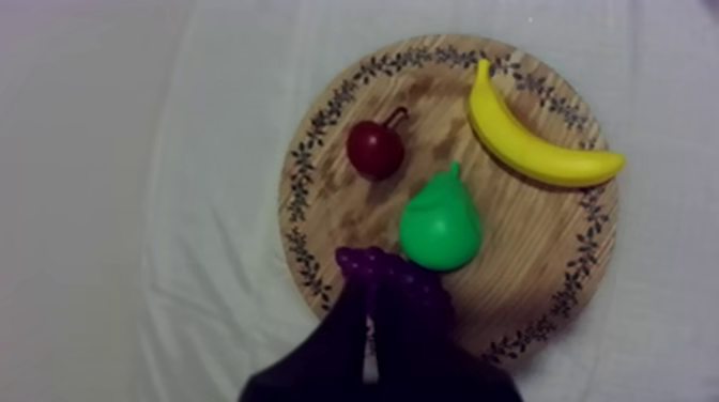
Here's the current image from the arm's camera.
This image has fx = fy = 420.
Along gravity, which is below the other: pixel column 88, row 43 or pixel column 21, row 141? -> Pixel column 88, row 43
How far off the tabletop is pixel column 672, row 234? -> About 0 mm
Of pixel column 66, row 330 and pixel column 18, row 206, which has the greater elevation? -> Pixel column 18, row 206
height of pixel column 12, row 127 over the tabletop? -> About 220 mm
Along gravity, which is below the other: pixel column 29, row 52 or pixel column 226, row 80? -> Pixel column 226, row 80
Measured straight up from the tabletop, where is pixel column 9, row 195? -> About 211 mm
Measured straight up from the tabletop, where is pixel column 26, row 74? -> About 218 mm
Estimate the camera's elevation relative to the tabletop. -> About 383 mm
